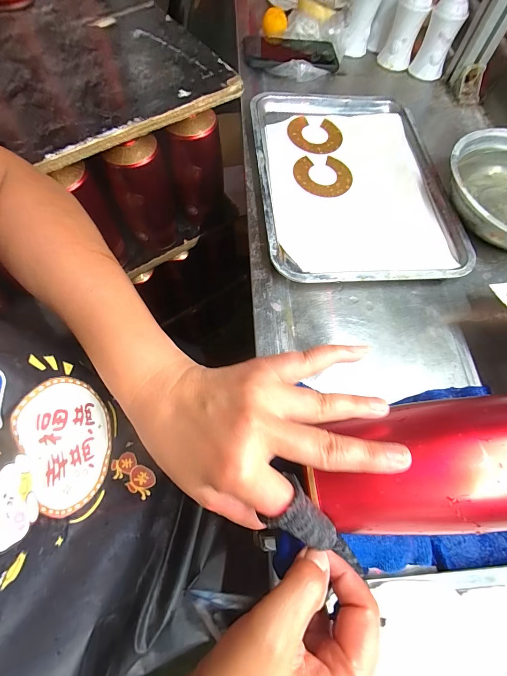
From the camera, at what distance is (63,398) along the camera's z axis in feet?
0.686

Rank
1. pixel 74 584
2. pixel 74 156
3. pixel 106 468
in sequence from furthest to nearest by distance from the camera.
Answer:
1. pixel 74 156
2. pixel 106 468
3. pixel 74 584

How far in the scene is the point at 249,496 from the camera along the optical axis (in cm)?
16.2

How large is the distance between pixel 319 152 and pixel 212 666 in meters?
0.562

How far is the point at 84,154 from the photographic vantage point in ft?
1.108

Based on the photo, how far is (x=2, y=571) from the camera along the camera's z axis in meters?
0.149

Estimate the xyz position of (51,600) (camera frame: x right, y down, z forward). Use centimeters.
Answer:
(-10.9, 14.1, 16.8)

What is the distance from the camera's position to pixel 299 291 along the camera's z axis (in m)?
0.369

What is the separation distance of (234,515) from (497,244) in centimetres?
44.8

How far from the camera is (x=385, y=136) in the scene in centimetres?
48.3

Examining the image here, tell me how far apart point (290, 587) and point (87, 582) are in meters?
0.116

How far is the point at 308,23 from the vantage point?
564mm

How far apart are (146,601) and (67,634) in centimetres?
14.3

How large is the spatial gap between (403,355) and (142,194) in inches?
15.89

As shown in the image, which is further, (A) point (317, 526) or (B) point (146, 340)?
(B) point (146, 340)

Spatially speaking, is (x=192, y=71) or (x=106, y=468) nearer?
(x=106, y=468)

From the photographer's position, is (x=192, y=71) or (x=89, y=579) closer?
(x=89, y=579)

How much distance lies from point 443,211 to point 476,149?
108mm

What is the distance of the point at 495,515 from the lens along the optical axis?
192mm

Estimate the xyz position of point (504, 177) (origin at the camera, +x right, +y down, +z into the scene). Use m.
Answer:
(0.360, -0.230, 0.447)

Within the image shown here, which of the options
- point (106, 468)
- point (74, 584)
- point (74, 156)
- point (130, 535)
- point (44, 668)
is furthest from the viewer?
point (74, 156)

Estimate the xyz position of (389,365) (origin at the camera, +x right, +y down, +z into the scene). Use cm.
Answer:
(14.9, 3.1, 34.0)

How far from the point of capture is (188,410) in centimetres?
18.1
